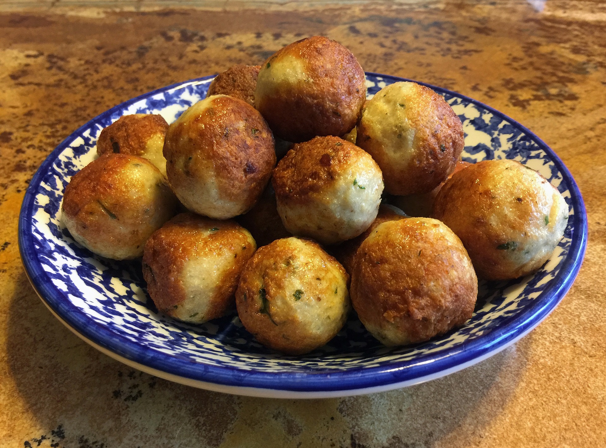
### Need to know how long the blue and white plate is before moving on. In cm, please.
The overall length of the blue and white plate works out to 19.7cm.

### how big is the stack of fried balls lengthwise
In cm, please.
Lengthwise, the stack of fried balls comes in at around 18.9cm.

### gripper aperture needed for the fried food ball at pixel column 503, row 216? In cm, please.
A gripper closing on the fried food ball at pixel column 503, row 216 needs an opening of about 4.7cm.

